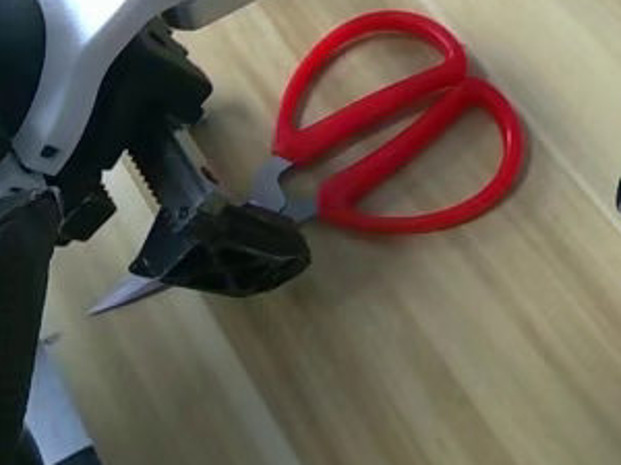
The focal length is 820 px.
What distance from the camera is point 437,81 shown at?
0.306 m

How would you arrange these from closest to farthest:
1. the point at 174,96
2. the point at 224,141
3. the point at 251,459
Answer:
the point at 174,96, the point at 251,459, the point at 224,141

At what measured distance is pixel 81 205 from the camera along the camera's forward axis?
0.213 m

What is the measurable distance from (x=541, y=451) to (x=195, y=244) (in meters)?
0.132

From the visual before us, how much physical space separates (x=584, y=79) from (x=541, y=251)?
7.5 cm

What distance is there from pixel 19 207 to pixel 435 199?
8.62 inches

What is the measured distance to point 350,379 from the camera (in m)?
0.274

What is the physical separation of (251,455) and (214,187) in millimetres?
97

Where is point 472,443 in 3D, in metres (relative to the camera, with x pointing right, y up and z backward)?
(0.051, -0.066, -0.268)

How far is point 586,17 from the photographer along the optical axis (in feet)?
1.072

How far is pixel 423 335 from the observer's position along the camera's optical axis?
28.0 centimetres

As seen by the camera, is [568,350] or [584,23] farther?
[584,23]

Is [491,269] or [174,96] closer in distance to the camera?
[174,96]

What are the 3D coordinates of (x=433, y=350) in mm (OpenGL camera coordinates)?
(40, -38, -278)

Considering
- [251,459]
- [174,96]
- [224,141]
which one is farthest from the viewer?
[224,141]

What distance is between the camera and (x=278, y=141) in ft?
0.981

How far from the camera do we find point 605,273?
0.288 metres

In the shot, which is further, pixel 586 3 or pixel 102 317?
pixel 586 3

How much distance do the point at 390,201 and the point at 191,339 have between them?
85mm

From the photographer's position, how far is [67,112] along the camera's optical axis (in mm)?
178

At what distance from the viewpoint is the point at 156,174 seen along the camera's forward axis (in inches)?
8.56

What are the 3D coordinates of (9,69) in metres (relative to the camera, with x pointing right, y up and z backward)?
(-0.065, 0.035, -0.171)

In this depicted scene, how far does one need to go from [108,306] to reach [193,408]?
45 mm
